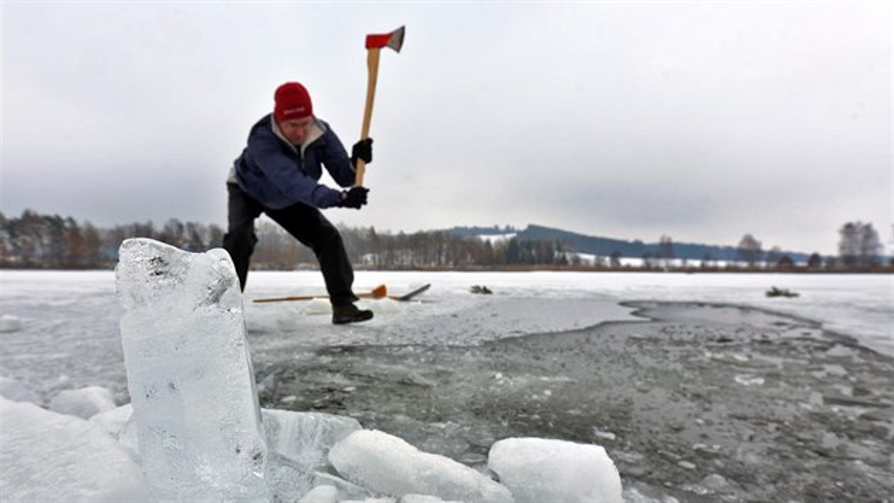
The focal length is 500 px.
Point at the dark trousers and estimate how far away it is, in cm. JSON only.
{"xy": [300, 230], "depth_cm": 284.2}
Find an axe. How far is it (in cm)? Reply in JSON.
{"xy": [372, 80], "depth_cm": 322.2}
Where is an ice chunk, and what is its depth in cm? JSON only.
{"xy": [305, 435], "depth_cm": 111.6}
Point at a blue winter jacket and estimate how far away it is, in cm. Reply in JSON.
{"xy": [293, 166], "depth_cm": 251.0}
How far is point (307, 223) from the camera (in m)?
2.81
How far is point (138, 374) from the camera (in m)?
0.92
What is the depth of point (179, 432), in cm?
91.9
